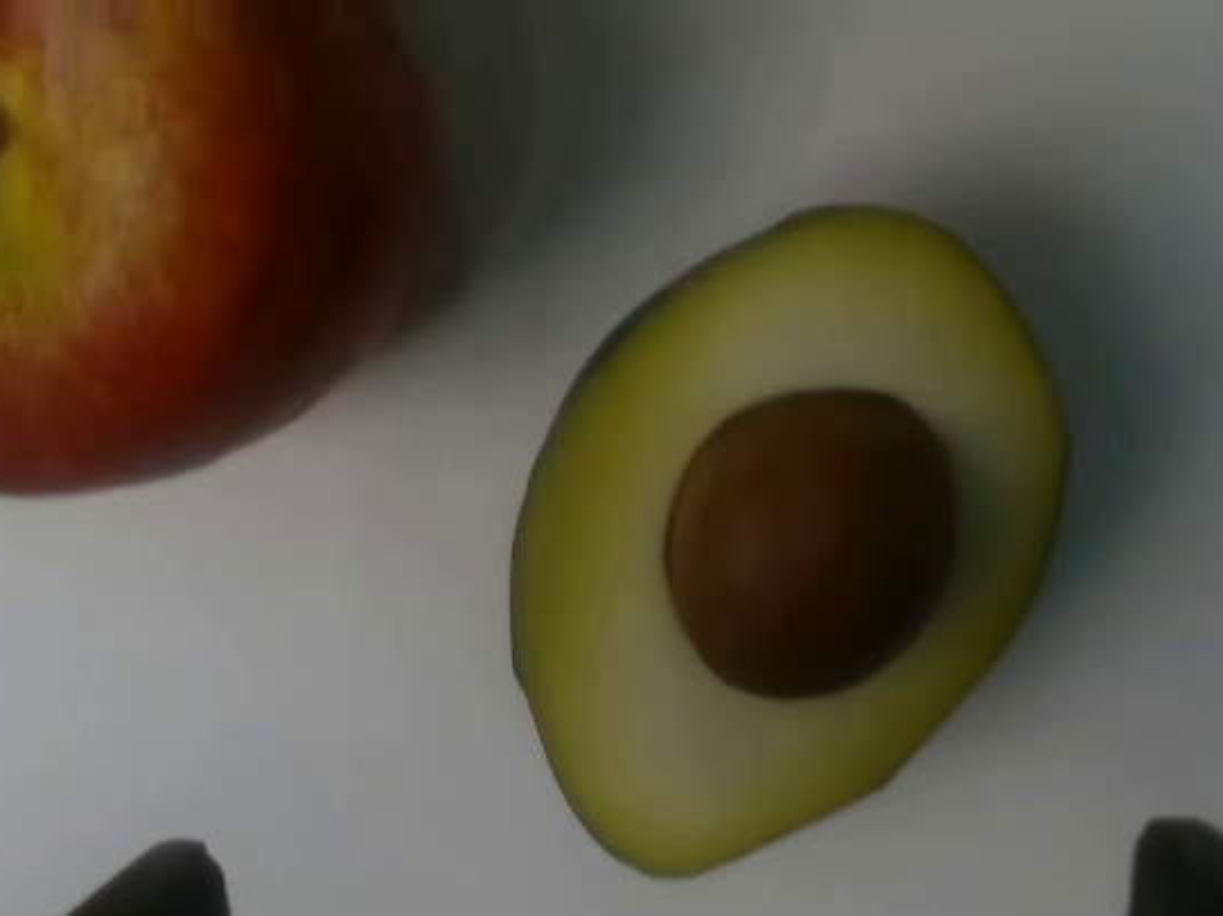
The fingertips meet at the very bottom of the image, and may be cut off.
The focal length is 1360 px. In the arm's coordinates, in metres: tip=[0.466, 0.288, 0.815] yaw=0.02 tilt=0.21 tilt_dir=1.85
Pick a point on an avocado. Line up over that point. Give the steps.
Avocado: pixel (799, 531)
Where the gripper would land: (678, 706)
Gap right in the image ≈ 0.014 m
Gap up in the image ≈ 0.026 m
Image right, in the arm's axes = (cos(yaw), sin(yaw)) = (cos(0.02), sin(0.02)) = (1.000, 0.020)
Image up, in the arm's axes = (-sin(yaw), cos(yaw)) = (-0.020, 1.000)
Move = gap right × image right + gap up × image up = 0.014 × (1.000, 0.020) + 0.026 × (-0.020, 1.000) = (0.013, 0.026) m
New position = tip + move = (0.466, 0.288) + (0.013, 0.026) = (0.479, 0.314) m
Length of the move = √(0.013² + 0.026²) = 0.029 m
Lined up before moving (within 0.02 m)? 0.029 ≥ 0.02, so no
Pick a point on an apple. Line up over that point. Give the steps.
Apple: pixel (134, 224)
Where the gripper would land: (678, 706)
Gap right in the image ≈ -0.054 m
Gap up in the image ≈ 0.059 m
Image right, in the arm's axes = (cos(yaw), sin(yaw)) = (cos(0.02), sin(0.02)) = (1.000, 0.020)
Image up, in the arm's axes = (-sin(yaw), cos(yaw)) = (-0.020, 1.000)
Move = gap right × image right + gap up × image up = -0.054 × (1.000, 0.020) + 0.059 × (-0.020, 1.000) = (-0.055, 0.058) m
New position = tip + move = (0.466, 0.288) + (-0.055, 0.058) = (0.411, 0.346) m
Length of the move = √((-0.055)² + 0.058²) = 0.080 m
Lined up before moving (within 0.02 m)? 0.080 ≥ 0.02, so no
